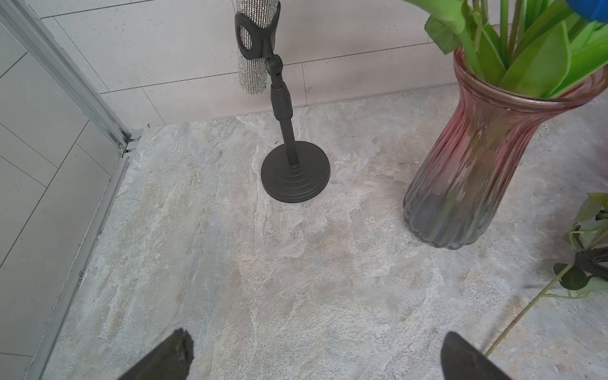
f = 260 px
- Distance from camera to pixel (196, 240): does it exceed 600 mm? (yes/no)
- no
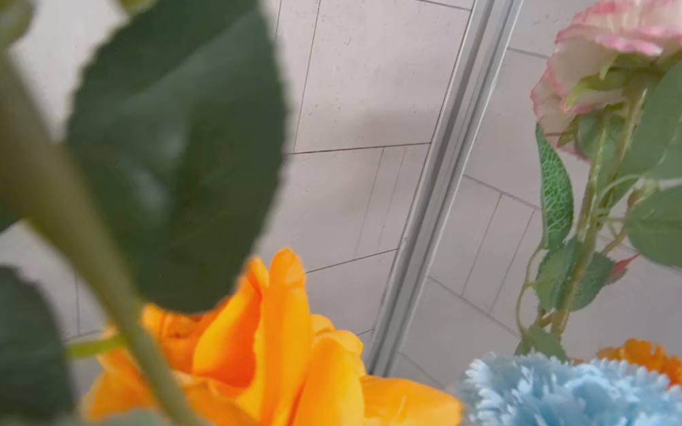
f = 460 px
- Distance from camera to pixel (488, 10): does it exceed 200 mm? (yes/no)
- yes
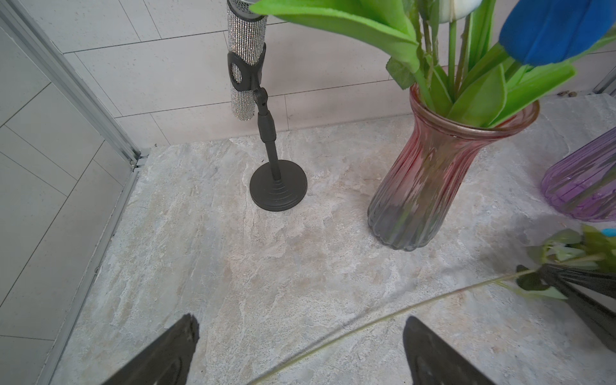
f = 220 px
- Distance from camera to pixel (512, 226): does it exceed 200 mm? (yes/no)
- yes
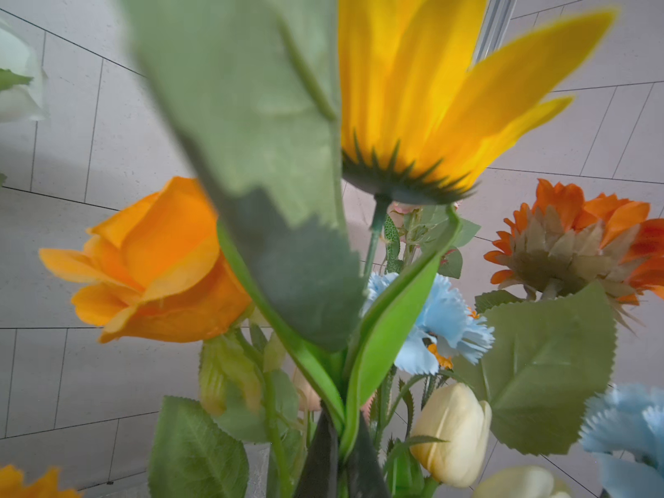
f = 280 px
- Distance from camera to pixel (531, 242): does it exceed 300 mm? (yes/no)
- no
